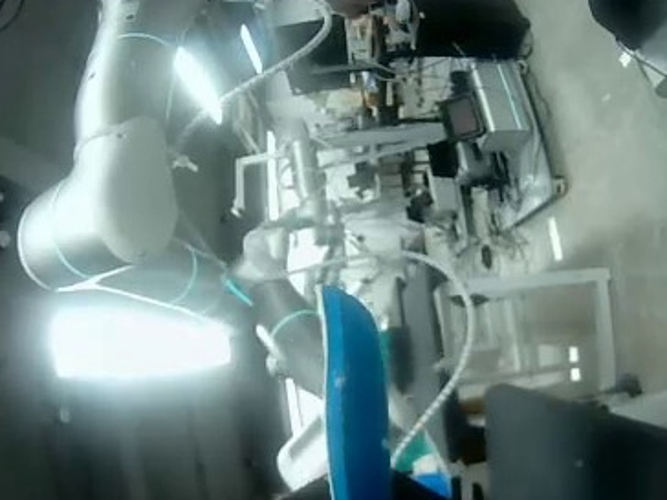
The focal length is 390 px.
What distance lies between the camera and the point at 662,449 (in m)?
0.162

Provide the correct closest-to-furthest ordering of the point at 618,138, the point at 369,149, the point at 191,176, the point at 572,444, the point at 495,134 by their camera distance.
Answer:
the point at 572,444, the point at 618,138, the point at 495,134, the point at 369,149, the point at 191,176

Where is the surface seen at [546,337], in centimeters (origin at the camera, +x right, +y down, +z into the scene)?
(109.2, 40.9, 173.2)

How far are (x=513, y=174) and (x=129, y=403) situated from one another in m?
3.407

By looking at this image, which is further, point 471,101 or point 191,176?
point 191,176

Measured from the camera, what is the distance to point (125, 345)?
249.3 centimetres

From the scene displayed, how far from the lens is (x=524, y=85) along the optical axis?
160.7cm

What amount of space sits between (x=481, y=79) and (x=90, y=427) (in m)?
3.430

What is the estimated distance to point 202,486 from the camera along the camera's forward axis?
355.1 centimetres

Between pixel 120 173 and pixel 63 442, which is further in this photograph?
pixel 63 442

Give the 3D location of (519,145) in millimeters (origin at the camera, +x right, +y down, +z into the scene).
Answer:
(861, -540, 1664)

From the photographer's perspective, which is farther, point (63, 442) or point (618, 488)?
point (63, 442)

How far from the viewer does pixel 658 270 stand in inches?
35.03

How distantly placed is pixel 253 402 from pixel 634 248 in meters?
5.194

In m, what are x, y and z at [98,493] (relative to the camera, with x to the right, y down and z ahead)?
(-1.910, 1.737, 2.156)

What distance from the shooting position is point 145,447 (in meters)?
2.927

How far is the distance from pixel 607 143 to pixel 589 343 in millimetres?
815

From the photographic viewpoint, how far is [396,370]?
2279 mm

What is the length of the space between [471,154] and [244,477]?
4.722 metres

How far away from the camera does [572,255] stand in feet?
4.838

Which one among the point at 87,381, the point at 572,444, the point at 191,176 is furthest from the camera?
the point at 191,176

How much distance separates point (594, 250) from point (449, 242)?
2220 millimetres

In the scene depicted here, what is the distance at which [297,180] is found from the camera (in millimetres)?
1765
